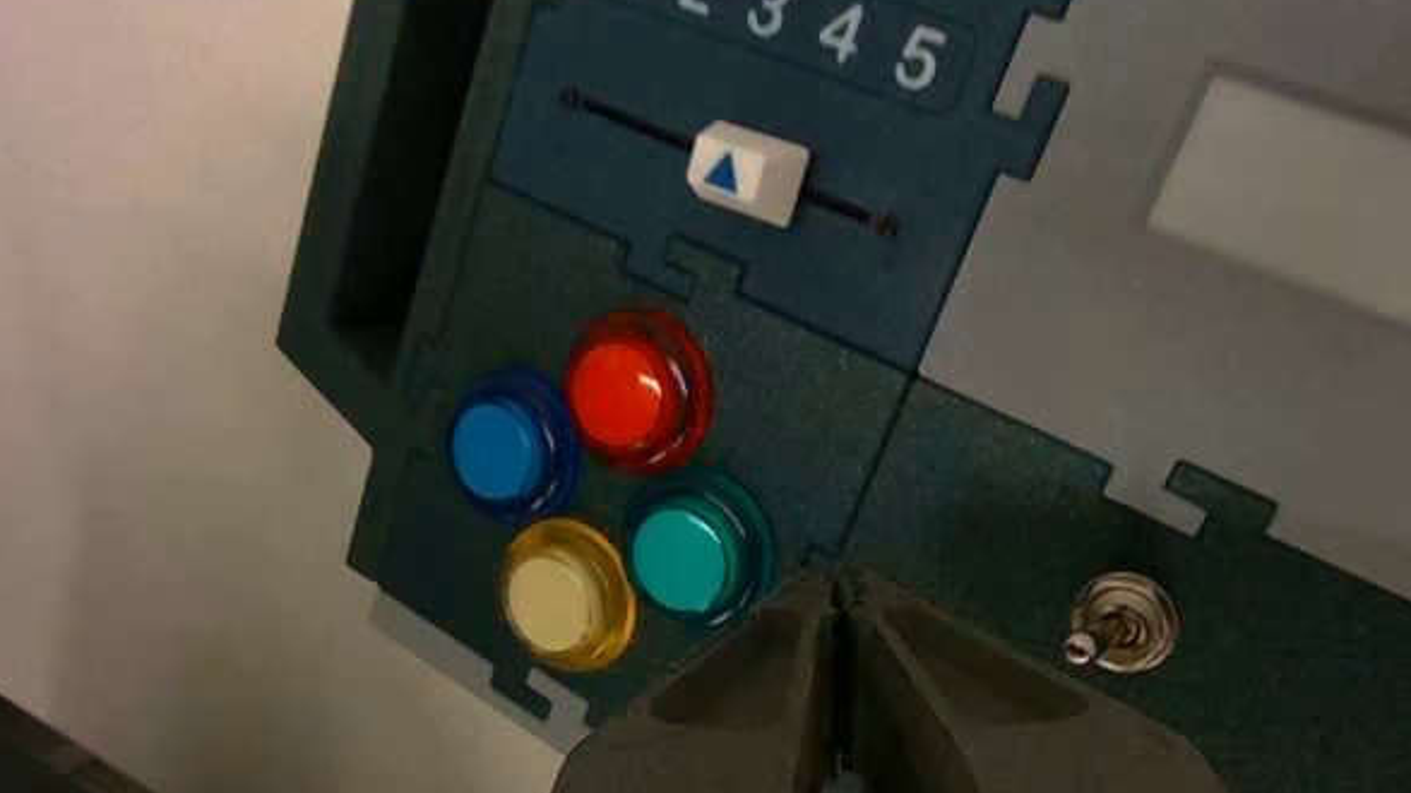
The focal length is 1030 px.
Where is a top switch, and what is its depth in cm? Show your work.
Pixel: (1121, 625)
Edge pixels: (1071, 613), (1177, 633)
Apparent span = sqrt((1177 - 1071)^2 + (633 - 613)^2) = 108 px
Physical span ≈ 1.7 cm
Distance = focal length * physical span / apparent span = 1030 * 1.7 / 108 = 16.2 cm
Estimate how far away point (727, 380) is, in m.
0.196
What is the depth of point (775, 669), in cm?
10.2
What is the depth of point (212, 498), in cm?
38.8
